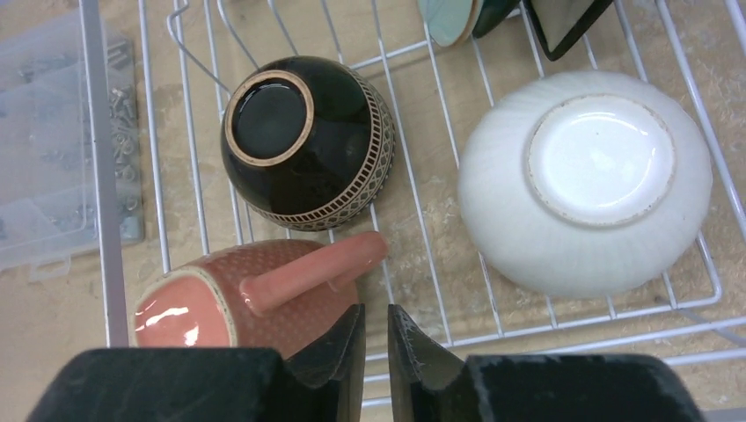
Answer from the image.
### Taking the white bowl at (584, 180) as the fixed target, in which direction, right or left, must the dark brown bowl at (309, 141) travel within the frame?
Right

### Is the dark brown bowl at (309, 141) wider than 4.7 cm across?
Yes

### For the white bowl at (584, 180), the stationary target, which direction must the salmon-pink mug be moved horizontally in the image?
Right

